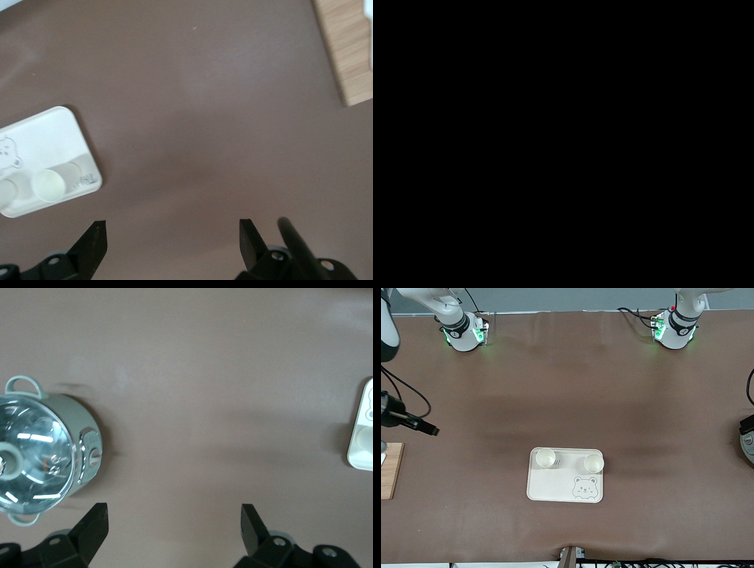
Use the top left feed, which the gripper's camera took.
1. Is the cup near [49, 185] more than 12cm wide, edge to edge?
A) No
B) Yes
A
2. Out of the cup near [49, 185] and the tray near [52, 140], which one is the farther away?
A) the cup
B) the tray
B
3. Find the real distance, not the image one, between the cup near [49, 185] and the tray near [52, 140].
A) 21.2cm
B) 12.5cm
B
